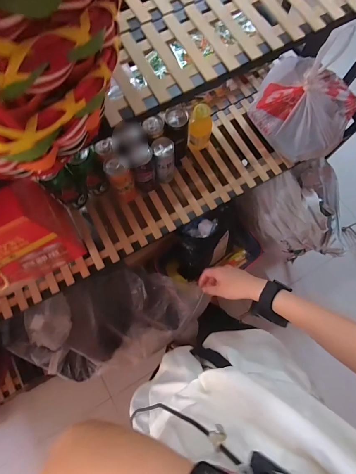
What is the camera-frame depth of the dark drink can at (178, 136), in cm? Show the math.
Opposite edges: (177, 106), (177, 166)
Real size parallel to the image plane ≈ 14.7 cm
Size in the image = 166 − 106 = 60 px
Focal length ≈ 270 px
Distance = focal length × real size ÷ size in the image = 270 × 14.7 ÷ 60 = 66.2 cm
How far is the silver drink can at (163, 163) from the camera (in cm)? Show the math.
Opposite edges: (160, 137), (169, 182)
Real size parallel to the image plane ≈ 11.3 cm
Size in the image = √((169 − 160)² + (182 − 137)²) = 46 px
Distance = focal length × real size ÷ size in the image = 270 × 11.3 ÷ 46 = 66.3 cm
